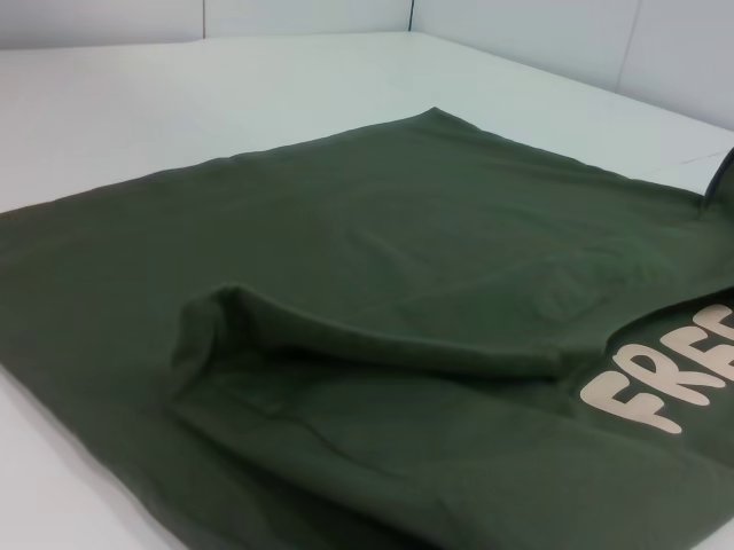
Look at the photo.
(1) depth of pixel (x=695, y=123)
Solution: Approx. 84.1 cm
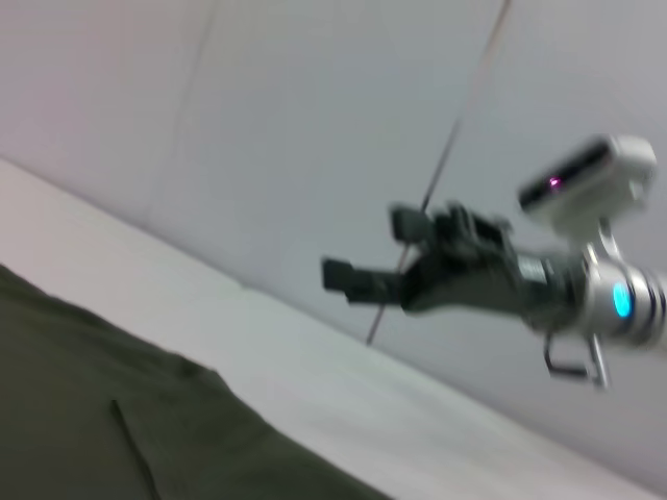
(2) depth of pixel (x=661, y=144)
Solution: Approx. 71.3 cm
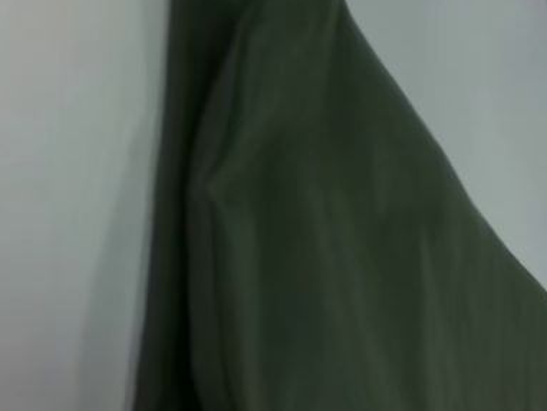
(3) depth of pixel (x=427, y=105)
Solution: Approx. 49.3 cm
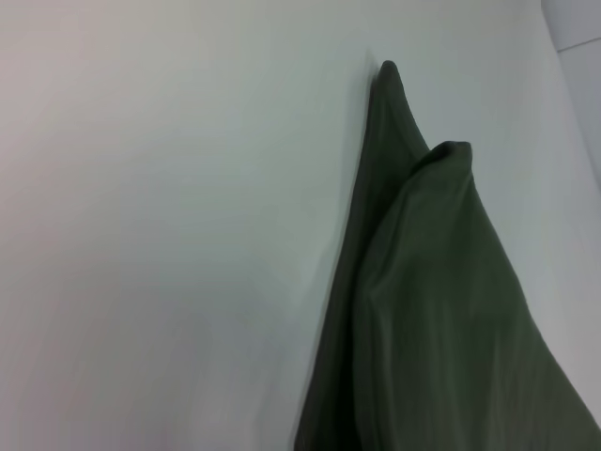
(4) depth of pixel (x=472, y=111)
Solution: Approx. 45.2 cm
